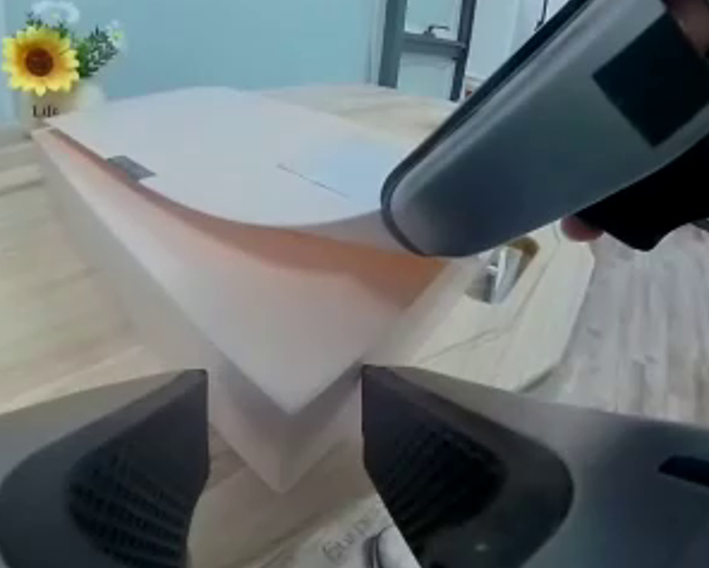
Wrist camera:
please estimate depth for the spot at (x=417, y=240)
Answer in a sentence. It's 8.9 cm away.
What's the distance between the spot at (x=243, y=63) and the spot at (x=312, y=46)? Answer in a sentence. The distance is about 33.8 cm.
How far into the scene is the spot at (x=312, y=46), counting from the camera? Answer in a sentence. It's 119.7 cm away.
